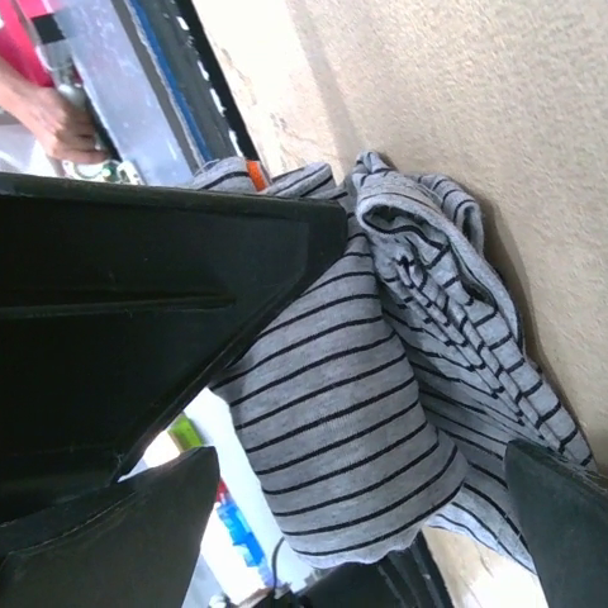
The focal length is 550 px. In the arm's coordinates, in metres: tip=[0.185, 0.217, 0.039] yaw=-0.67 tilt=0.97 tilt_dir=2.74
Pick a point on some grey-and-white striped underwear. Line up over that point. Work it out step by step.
Grey-and-white striped underwear: pixel (383, 392)
Spot straight below the gripper: (359, 446)
Error right in the image ≈ -0.003 m
Error up in the image ≈ 0.017 m
Image right, in the arm's axes = (cos(yaw), sin(yaw)) = (cos(-0.67), sin(-0.67)) = (0.784, -0.621)
Image up, in the arm's axes = (-sin(yaw), cos(yaw)) = (0.621, 0.784)
Move = error right × image right + error up × image up = -0.003 × (0.784, -0.621) + 0.017 × (0.621, 0.784) = (0.008, 0.015) m
New position = tip + move = (0.185, 0.217) + (0.008, 0.015) = (0.193, 0.232) m
Length of the move = √(0.008² + 0.015²) = 0.017 m
Lined up before the move (within 0.02 m)? 0.017 < 0.02, so yes
